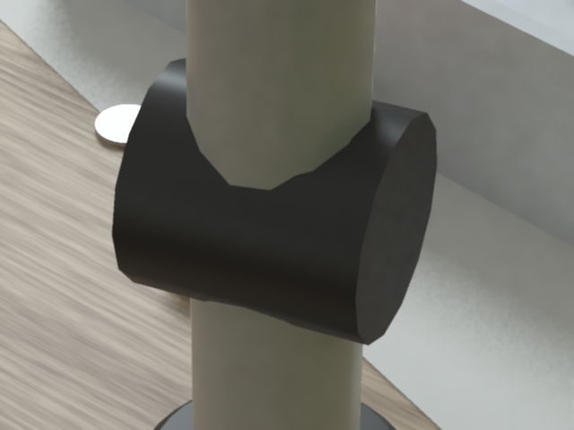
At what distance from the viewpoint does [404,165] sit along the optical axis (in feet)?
1.98

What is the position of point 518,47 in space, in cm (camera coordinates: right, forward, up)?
(7.7, 79.1, 5.6)

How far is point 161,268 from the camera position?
2.006 feet

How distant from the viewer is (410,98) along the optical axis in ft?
2.76

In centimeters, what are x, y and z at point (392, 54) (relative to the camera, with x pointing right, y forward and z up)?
(3.7, 83.8, 5.7)

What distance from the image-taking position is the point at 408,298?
2.603 ft

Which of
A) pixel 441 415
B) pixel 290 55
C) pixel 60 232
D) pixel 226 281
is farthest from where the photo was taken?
pixel 60 232

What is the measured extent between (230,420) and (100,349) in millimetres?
137

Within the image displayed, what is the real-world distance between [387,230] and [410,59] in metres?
0.24

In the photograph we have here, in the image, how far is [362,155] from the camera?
1.935 ft

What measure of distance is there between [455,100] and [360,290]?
0.801 ft

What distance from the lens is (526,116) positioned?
2.636 feet

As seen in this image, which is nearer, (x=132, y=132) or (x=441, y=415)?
(x=132, y=132)

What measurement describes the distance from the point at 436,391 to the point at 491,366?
2.2cm

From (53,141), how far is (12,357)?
11.9 centimetres

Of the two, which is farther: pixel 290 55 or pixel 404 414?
pixel 404 414

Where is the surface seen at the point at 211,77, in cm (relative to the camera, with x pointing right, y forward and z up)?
(-1.8, 58.1, 3.4)

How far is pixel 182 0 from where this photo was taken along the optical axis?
910mm

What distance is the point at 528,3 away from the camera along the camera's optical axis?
934 mm

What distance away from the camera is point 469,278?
802 mm

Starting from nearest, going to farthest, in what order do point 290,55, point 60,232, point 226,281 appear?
point 290,55
point 226,281
point 60,232

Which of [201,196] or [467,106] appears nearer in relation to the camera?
[201,196]
